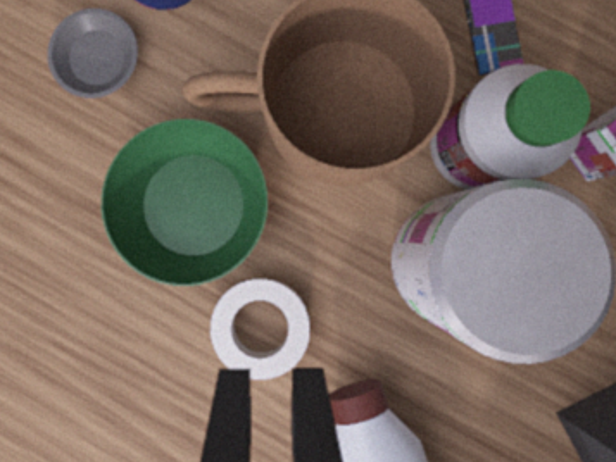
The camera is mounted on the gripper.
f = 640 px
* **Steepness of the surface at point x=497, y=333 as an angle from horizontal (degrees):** 0
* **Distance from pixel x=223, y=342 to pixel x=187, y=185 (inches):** 3.6
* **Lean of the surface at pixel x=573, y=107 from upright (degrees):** 90
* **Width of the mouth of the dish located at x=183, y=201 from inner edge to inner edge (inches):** 3.4
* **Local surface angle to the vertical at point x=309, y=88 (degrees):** 90
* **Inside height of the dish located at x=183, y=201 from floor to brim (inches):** 1.3
